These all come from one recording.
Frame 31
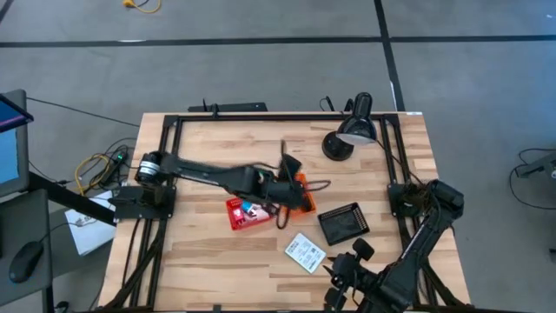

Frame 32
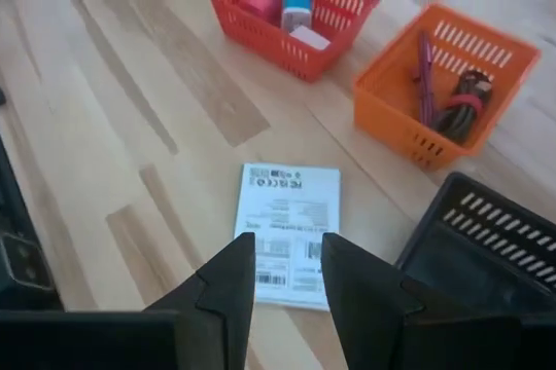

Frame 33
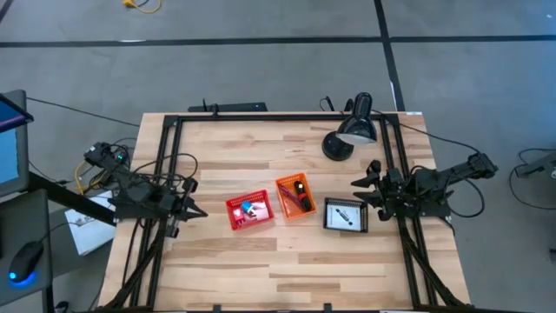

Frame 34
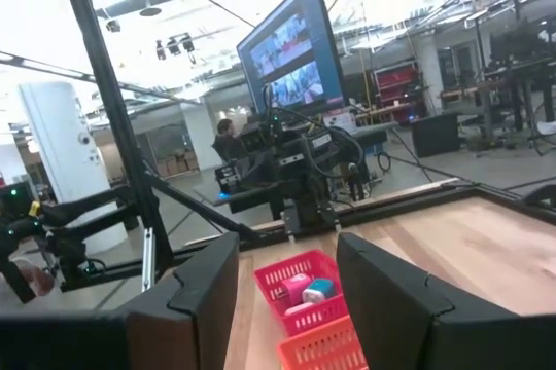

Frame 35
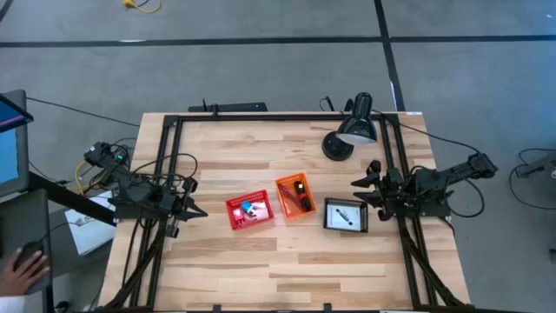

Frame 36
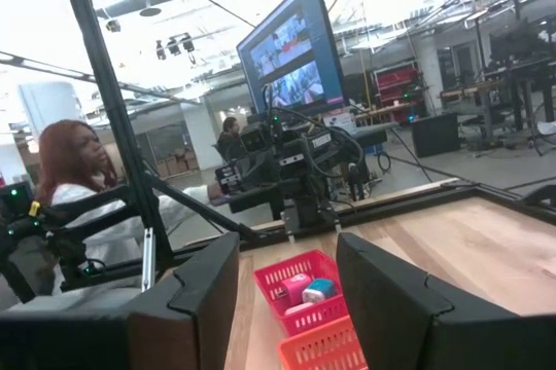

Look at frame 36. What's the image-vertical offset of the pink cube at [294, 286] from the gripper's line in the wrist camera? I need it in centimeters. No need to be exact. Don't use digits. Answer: Down twenty-five centimetres.
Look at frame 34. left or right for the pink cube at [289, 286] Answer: Right.
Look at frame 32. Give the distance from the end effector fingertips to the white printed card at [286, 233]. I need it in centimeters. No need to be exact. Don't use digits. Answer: Fifteen centimetres.
